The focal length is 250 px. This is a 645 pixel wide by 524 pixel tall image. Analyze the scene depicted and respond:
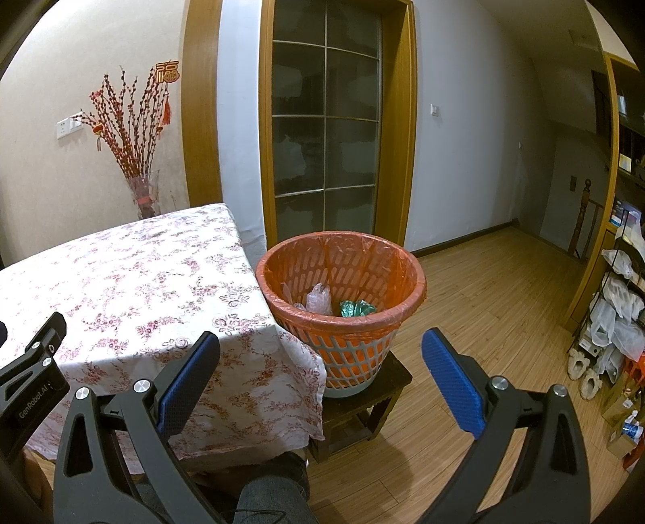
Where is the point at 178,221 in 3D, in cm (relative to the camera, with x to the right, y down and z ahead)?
(-39.5, -11.2, 60.3)

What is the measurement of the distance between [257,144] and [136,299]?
990mm

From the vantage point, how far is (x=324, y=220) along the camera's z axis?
1805 mm

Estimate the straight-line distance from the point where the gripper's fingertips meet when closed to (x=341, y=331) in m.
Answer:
0.184

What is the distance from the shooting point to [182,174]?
3.143ft

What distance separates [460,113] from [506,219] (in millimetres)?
2083

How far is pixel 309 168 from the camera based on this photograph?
1563 mm

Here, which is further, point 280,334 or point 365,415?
point 365,415

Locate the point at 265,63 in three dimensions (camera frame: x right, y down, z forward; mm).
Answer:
(-265, -933, 871)

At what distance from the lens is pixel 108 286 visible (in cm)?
32.4

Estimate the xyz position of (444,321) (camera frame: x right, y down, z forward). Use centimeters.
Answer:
(74.6, 36.2, 135.3)

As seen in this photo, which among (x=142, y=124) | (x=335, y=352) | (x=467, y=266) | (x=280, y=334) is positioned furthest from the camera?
(x=467, y=266)

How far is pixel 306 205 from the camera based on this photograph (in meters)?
1.683

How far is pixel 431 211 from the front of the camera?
74.87 inches

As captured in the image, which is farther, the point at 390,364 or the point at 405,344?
the point at 405,344

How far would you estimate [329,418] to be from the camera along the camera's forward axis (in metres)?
0.451

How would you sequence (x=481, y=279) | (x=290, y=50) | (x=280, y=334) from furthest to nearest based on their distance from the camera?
(x=481, y=279)
(x=290, y=50)
(x=280, y=334)

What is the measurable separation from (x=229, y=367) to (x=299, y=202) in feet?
4.803

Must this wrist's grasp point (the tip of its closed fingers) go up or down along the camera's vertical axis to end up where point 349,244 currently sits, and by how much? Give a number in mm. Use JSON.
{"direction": "up", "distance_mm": 76}

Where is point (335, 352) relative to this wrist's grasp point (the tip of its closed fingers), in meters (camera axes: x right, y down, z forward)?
(0.020, 0.099, 0.226)

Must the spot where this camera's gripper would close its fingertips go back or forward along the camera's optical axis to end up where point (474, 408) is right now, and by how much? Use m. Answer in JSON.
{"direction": "back", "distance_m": 0.071}

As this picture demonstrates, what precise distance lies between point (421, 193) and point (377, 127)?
1.993ft

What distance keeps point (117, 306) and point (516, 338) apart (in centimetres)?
183.4

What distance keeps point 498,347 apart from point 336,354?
133.0 cm

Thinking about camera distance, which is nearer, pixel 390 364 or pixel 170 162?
pixel 390 364

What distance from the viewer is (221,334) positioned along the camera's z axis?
0.262 metres

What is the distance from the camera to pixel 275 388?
0.338 m
